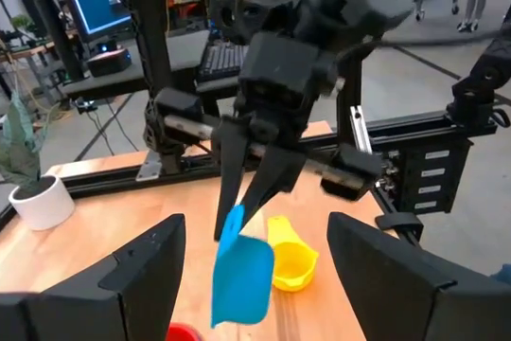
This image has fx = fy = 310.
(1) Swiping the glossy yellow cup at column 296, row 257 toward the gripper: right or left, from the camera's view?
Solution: left
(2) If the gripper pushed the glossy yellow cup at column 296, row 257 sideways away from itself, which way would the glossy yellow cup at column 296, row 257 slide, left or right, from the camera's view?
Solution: right
